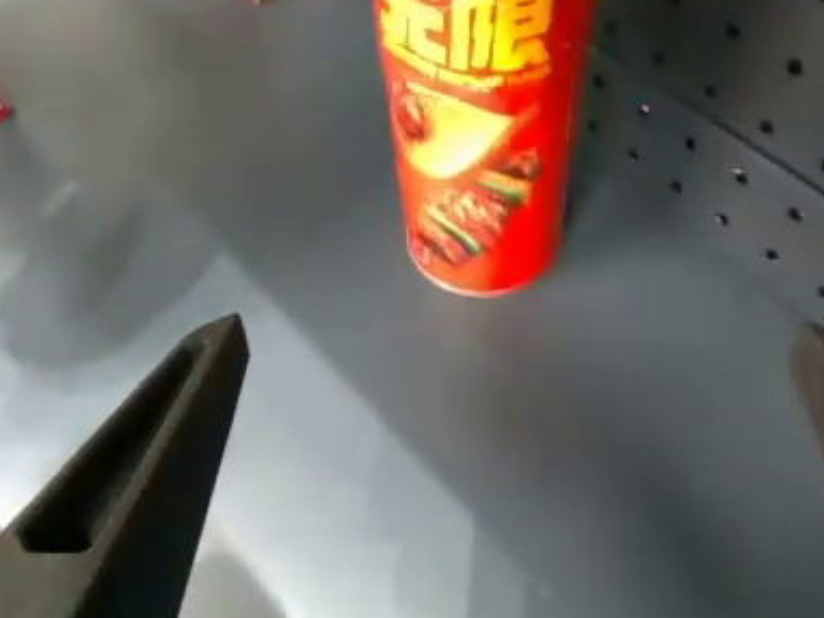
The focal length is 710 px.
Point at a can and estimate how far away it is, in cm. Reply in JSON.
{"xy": [483, 31], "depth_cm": 19.5}
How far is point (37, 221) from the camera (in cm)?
32.6
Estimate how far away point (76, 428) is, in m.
0.278
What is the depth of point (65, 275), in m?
0.312
